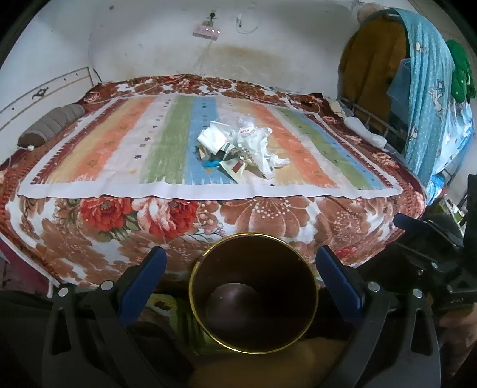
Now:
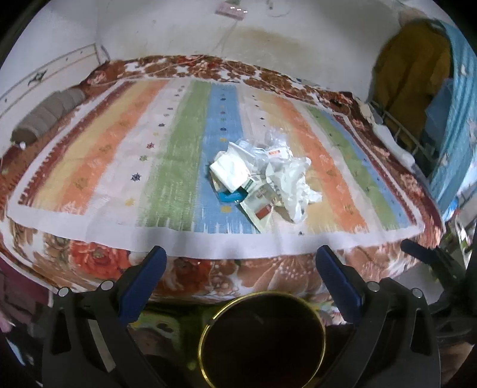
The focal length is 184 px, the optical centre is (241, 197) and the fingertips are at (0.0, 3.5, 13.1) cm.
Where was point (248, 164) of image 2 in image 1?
[224, 134]
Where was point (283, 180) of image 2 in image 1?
[250, 142]
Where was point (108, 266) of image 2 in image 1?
[113, 214]
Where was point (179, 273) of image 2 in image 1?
[172, 212]
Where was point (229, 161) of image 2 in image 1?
[211, 132]
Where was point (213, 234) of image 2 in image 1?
[199, 185]
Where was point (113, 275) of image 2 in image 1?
[116, 225]
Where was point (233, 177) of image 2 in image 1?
[215, 143]
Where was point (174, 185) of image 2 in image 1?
[168, 159]
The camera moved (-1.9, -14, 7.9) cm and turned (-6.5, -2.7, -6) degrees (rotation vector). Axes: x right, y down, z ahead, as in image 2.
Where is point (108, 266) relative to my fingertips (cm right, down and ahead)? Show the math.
Match in image 1: (113, 214)
Lens distortion: too large to triangulate
Estimated depth ≈ 22.8 cm
Right of the camera ≈ -21.9 cm
Down from the camera ≈ 11.3 cm
From the fingertips = (right, down, depth) - fingertips = (-21.9, 11.3, 22.8) - (0.0, 3.5, 13.1) = (-21.9, 7.8, 9.7) cm
Between the fingers? no
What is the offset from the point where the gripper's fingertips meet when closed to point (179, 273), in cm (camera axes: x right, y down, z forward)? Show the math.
Match in image 1: (172, 212)
Lens distortion: too large to triangulate
Estimated depth ≈ 25.5 cm
Right of the camera ≈ -9.5 cm
Down from the camera ≈ 11.8 cm
From the fingertips = (right, down, depth) - fingertips = (-9.5, 11.8, 25.5) - (0.0, 3.5, 13.1) = (-9.5, 8.3, 12.4) cm
Between the fingers? no
